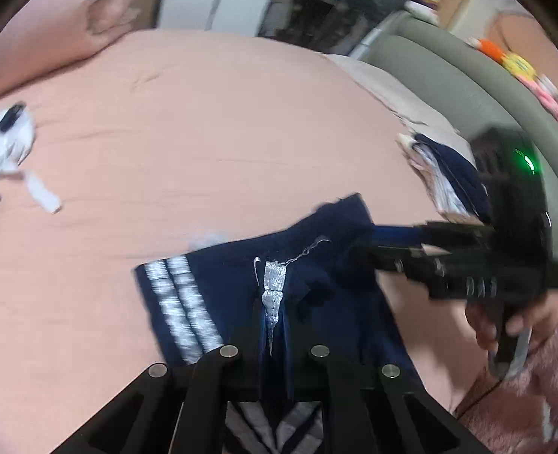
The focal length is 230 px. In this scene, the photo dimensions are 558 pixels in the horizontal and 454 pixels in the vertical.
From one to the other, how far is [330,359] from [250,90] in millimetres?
458

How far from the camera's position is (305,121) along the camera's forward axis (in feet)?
1.241

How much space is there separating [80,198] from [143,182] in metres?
0.071

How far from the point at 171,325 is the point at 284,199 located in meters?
0.166

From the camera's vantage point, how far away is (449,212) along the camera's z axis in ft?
1.114

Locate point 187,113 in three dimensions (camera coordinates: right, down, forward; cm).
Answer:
(-13.1, -16.7, 28.8)

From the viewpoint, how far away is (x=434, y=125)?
0.705m

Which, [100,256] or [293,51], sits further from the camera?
[293,51]

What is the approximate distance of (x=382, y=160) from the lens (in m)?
0.395

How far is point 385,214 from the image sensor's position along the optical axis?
296 millimetres

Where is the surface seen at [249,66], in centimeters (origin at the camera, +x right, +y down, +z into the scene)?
(-7.4, -42.5, 50.0)

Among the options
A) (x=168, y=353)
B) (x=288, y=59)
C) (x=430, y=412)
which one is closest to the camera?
(x=430, y=412)

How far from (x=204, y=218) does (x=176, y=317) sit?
0.316 feet

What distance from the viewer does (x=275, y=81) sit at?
47.1cm

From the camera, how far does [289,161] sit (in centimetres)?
28.8

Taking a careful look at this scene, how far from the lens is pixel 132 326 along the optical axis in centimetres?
12.7

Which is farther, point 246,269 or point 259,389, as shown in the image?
point 246,269
